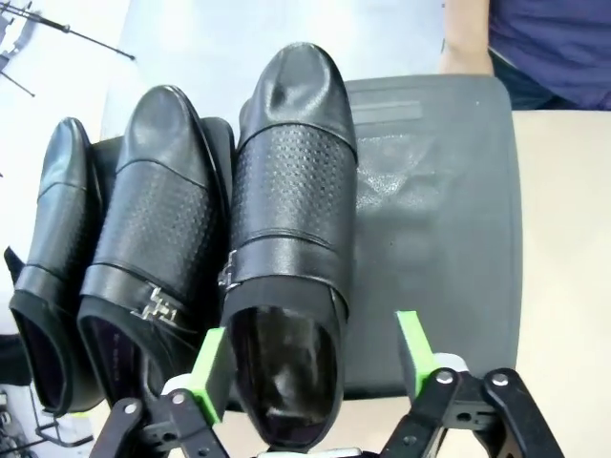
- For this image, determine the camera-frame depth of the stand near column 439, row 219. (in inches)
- The photo places the stand near column 439, row 219 at a depth of 9.6 inches.
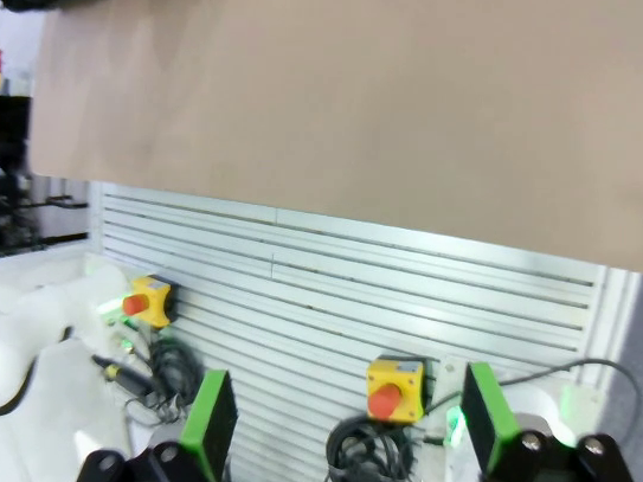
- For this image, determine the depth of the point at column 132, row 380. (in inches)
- The photo places the point at column 132, row 380 at a depth of 34.7 inches.
